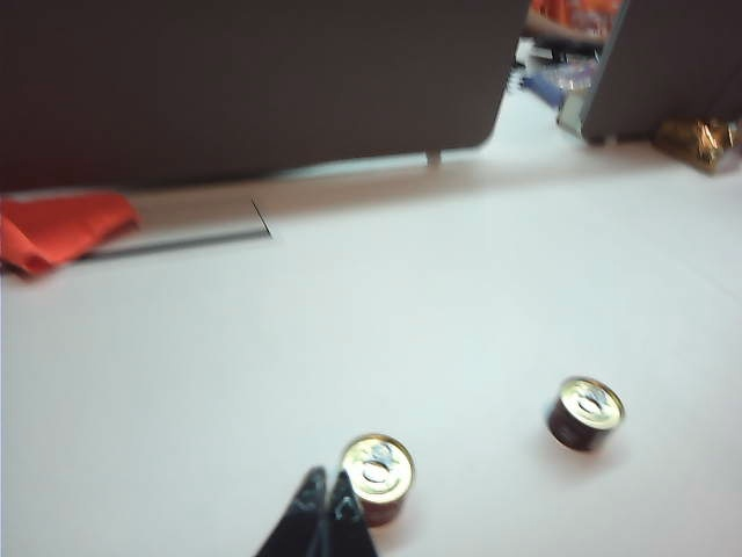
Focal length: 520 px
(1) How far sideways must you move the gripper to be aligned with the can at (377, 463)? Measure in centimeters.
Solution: Right 0.5 cm.
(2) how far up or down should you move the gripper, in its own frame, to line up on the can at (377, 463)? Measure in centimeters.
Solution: Down 22.0 cm.
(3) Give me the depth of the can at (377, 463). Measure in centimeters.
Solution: 37.9 cm.
